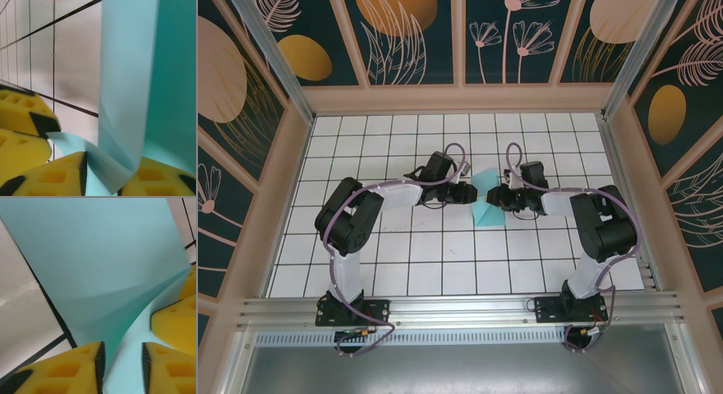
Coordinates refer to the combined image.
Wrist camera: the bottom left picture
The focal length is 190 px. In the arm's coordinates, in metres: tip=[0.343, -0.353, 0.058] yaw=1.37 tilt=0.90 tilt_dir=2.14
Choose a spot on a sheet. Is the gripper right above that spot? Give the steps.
Sheet: pixel (89, 239)
Spot straight below the gripper: (78, 337)
Offset right in the image: about 0.002 m
Offset up in the image: about 0.069 m
Image right, in the arm's axes = (cos(yaw), sin(yaw)) = (cos(1.37), sin(1.37)) = (0.199, 0.980)
Image up, in the arm's axes = (-sin(yaw), cos(yaw)) = (-0.980, 0.199)
Move = offset right * image right + offset up * image up = 0.002 * (0.199, 0.980) + 0.069 * (-0.980, 0.199) = (-0.067, 0.016) m
New position = tip + move = (0.343, -0.353) + (-0.067, 0.016) = (0.276, -0.337) m
Length of the move = sqrt((-0.067)^2 + 0.016^2) = 0.069 m
Lined up (within 0.02 m)? 0.069 >= 0.02, so no
